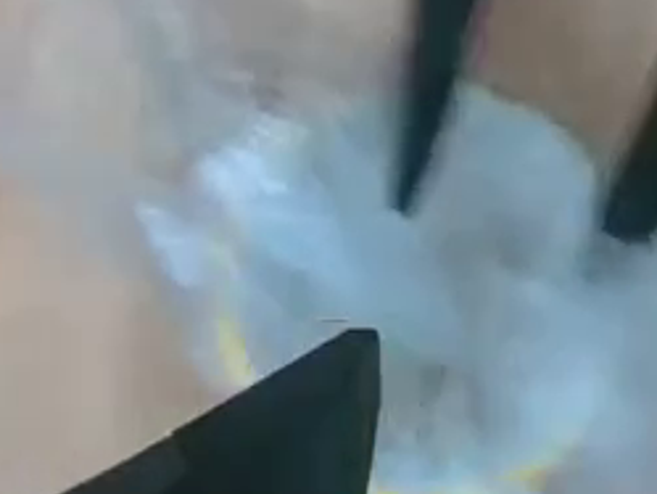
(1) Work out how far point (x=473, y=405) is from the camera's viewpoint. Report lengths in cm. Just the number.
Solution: 28.3
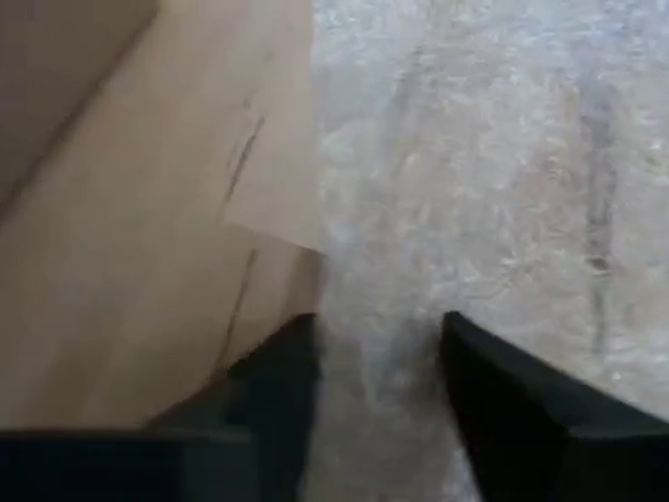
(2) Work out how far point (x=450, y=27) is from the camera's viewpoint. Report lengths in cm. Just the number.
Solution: 13.8
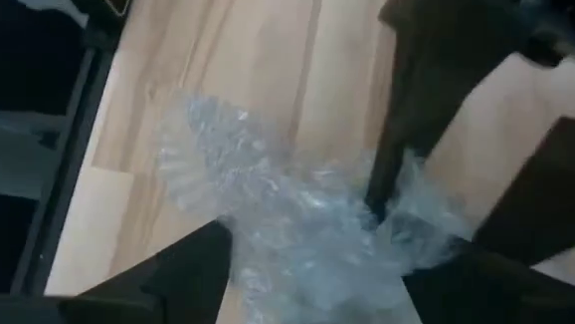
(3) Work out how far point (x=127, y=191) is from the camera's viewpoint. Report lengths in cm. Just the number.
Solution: 22.5
